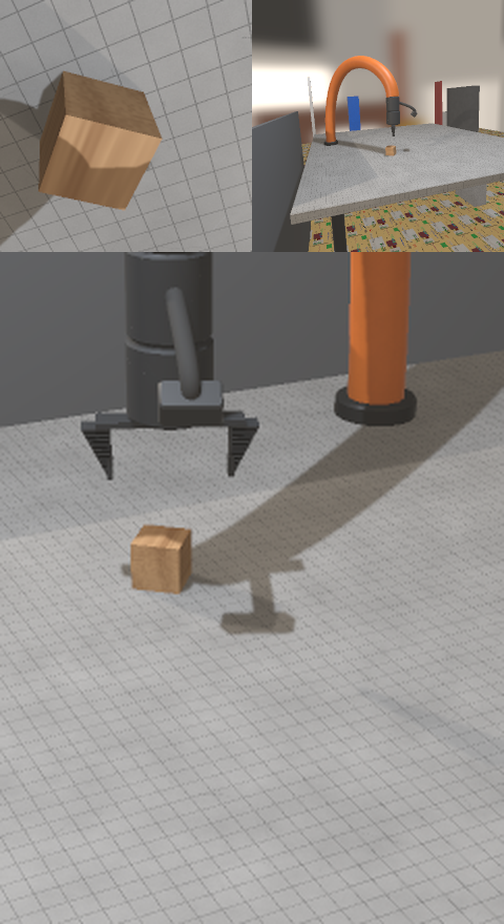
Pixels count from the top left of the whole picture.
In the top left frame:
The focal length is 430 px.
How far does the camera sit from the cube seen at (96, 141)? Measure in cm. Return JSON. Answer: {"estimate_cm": 17.2}
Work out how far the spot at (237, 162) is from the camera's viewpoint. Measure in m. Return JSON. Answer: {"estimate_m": 0.242}
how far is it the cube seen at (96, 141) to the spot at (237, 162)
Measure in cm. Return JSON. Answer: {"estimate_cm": 9.9}
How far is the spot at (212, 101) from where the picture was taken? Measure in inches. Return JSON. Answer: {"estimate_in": 8.6}
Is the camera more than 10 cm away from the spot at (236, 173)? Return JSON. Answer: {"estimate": true}
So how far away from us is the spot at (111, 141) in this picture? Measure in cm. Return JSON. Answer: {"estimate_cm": 17.3}
